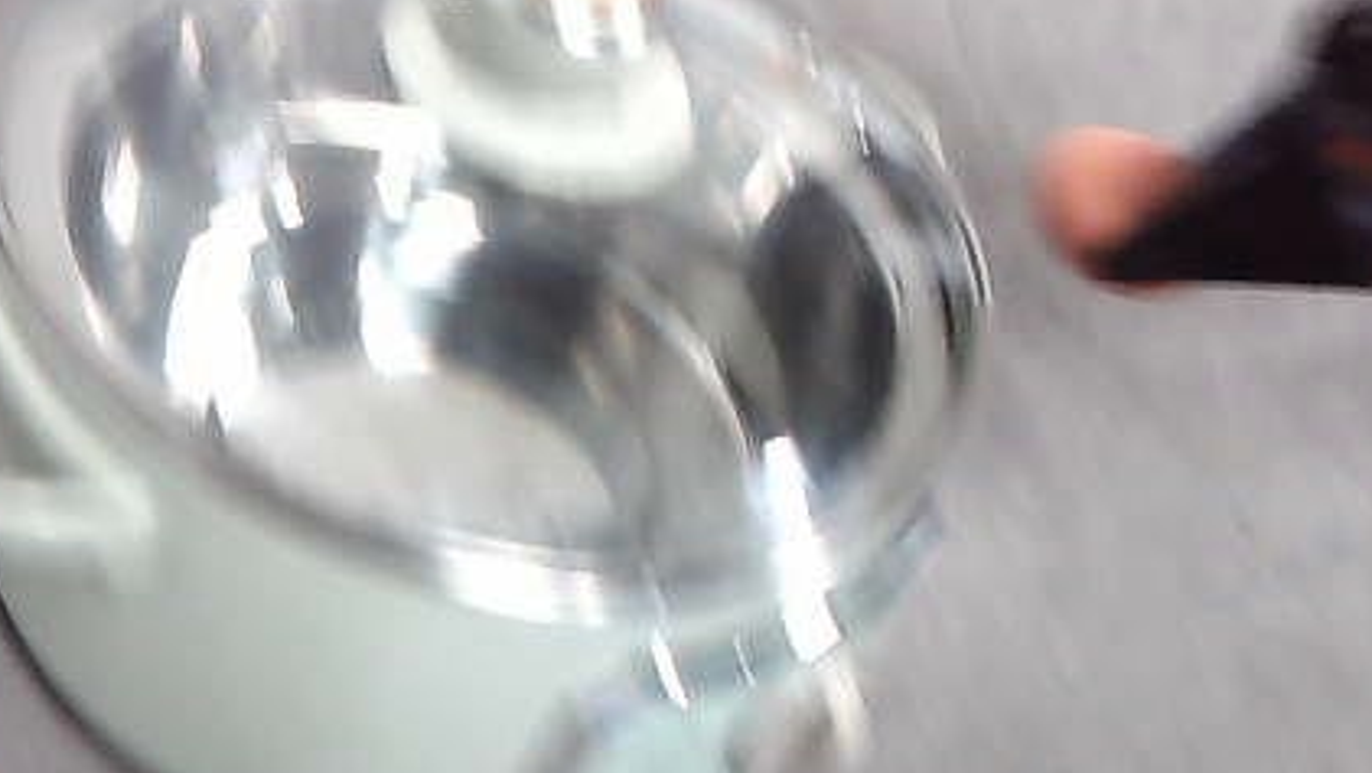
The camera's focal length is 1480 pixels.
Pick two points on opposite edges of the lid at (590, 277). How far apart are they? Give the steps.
True size ≈ 23.2 cm
Opposite edges: (2, 0), (939, 442)
Size in the image = √((939 - 2)² + (442 - 0)²) = 1036 px
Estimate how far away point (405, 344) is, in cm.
47.2
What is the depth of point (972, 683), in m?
0.47
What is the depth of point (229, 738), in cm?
32.8
